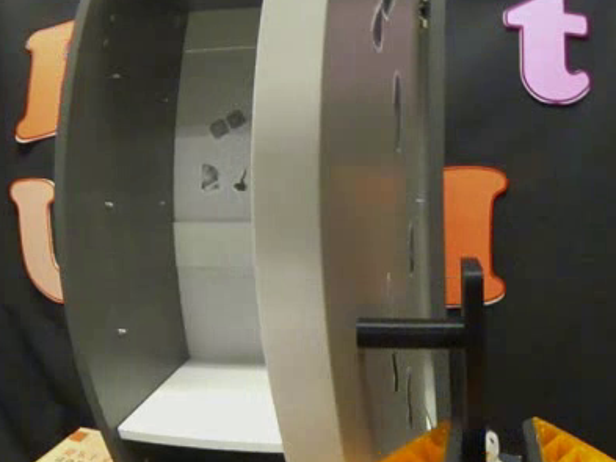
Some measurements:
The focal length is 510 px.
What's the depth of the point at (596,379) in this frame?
85.8 cm
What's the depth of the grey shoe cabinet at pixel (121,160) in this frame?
58.9 cm
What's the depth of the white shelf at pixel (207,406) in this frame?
59.0 cm
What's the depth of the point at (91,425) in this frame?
97.7 cm
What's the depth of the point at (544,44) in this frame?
84.5 cm
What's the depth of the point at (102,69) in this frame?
51.6 cm
